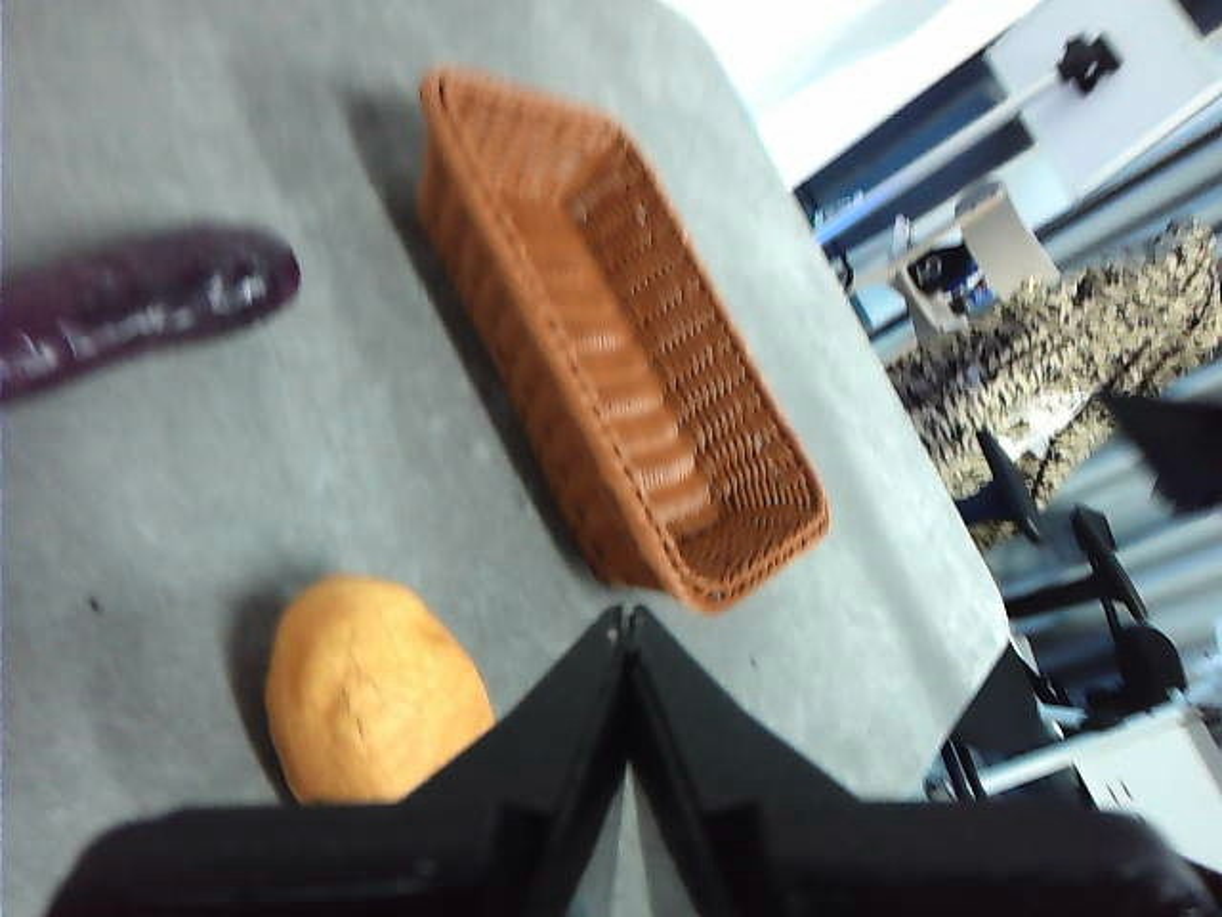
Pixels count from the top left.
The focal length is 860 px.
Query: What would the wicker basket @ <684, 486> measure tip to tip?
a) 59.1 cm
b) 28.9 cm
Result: b
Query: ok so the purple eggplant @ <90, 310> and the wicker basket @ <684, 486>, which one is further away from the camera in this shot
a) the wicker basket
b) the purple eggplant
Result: a
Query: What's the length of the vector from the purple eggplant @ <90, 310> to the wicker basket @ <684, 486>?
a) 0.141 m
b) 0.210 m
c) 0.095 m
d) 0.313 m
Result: d
